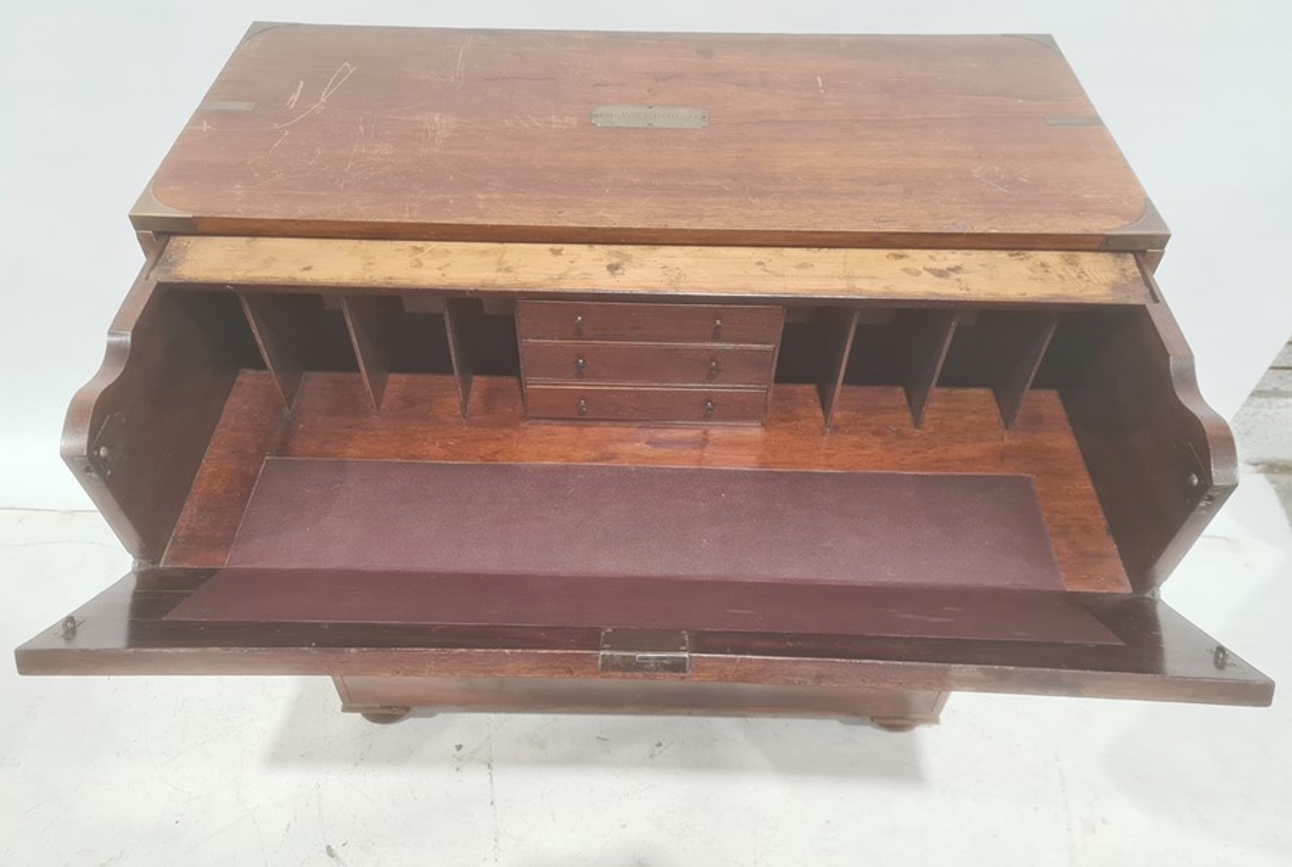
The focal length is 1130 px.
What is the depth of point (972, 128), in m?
1.068
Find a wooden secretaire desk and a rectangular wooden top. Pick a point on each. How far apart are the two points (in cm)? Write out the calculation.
Wooden secretaire desk: at (646, 386), depth: about 108.3 cm
Rectangular wooden top: at (648, 139), depth: about 105.3 cm
Gap across the image: about 22.9 cm
Depth gap = 108.3 - 105.3 = 3.0 cm
Distance = sqrt(gap across the image^2 + depth gap^2) = sqrt(22.9^2 + 3.0^2) = 23.1 cm
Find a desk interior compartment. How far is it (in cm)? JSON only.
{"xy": [579, 554], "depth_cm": 103.5}
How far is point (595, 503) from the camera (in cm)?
106.8
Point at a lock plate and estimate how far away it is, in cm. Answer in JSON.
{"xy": [643, 652], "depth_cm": 90.6}
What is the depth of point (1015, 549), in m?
1.041
